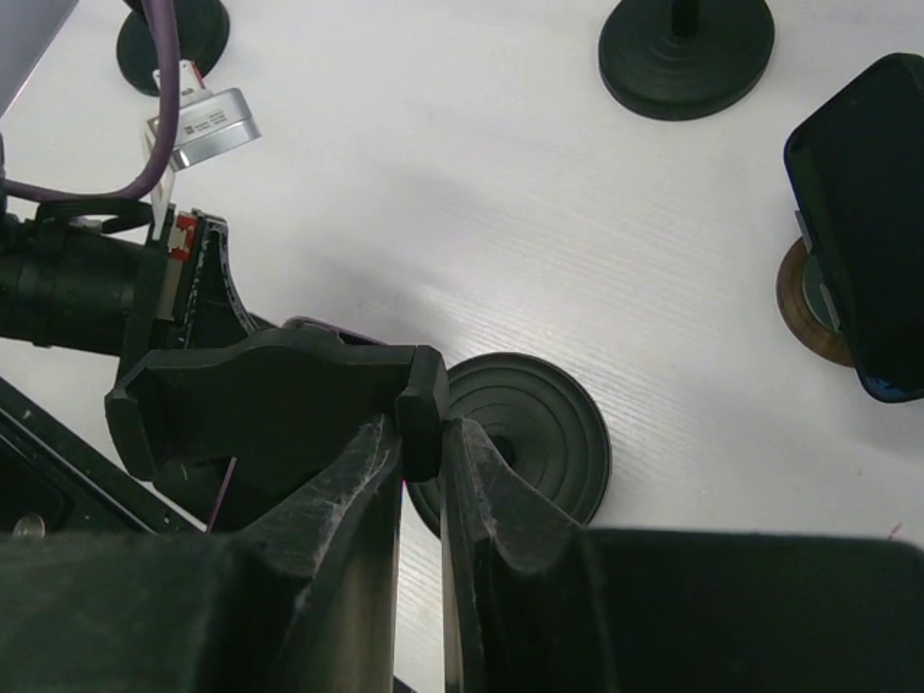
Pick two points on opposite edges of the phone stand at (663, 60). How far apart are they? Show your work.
Physical size ~ 10.5 cm
Edge pixels: (599, 60), (767, 60)
Size in pixels = 767 - 599 = 168 px
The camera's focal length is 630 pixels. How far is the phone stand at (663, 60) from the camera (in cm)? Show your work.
Distance = focal length * physical size / size in pixels = 630 * 10.5 / 168 = 39.4 cm
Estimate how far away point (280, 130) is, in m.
0.509
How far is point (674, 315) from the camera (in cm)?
38.6
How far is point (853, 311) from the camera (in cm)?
29.7
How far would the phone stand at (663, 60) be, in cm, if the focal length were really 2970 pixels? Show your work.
Distance = focal length * physical size / size in pixels = 2970 * 10.5 / 168 = 185.6 cm
